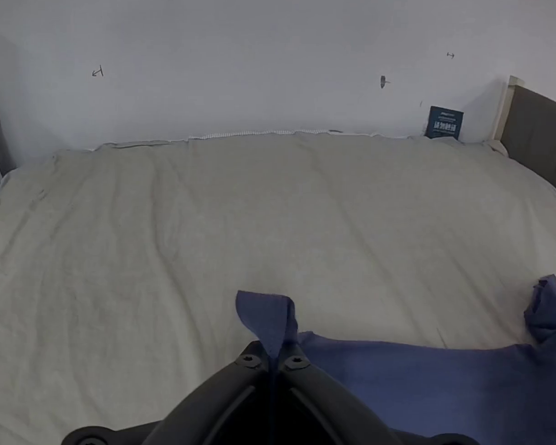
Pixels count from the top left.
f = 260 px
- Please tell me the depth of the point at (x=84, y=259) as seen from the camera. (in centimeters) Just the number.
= 32.4
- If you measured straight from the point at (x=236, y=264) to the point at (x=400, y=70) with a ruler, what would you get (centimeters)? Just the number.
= 85.0
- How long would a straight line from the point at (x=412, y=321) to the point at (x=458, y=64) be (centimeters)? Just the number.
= 98.5
